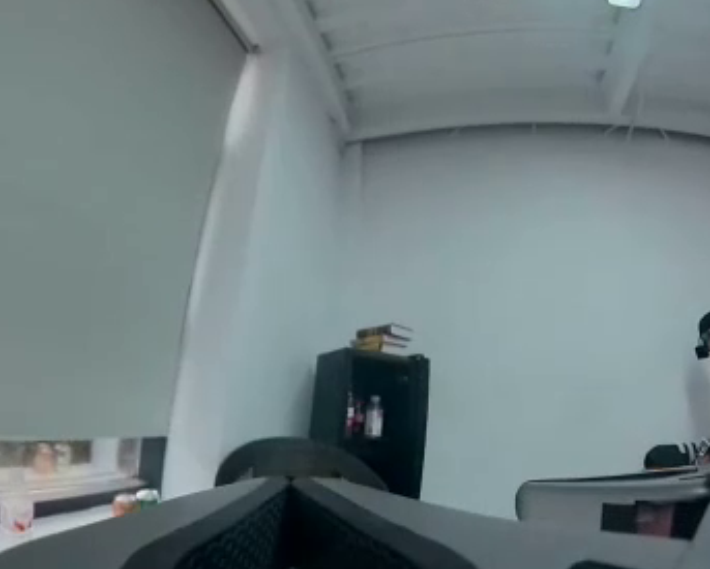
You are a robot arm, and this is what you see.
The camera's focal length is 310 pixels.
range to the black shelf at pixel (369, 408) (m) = 1.36
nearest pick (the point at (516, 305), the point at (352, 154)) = point at (516, 305)
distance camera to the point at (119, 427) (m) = 0.71
